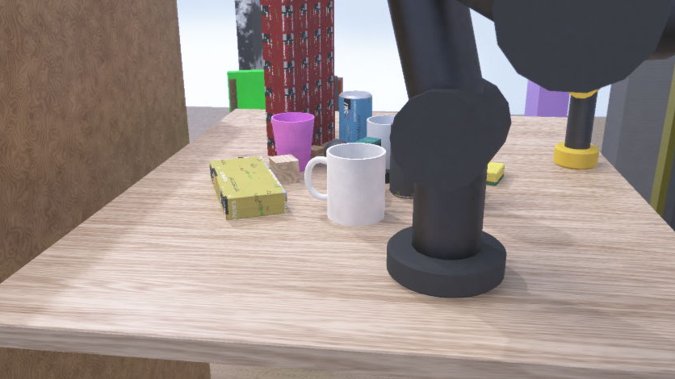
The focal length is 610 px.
(1) How far away from the viewer does the spot at pixel (272, 136) sit?
Solution: 1209 mm.
(2) How far is the cup located at (294, 135) from the mug located at (352, 183)?
Solution: 258 mm.
(3) Please report the distance between the lens and the can located at (354, 114).
Solution: 1183 mm.
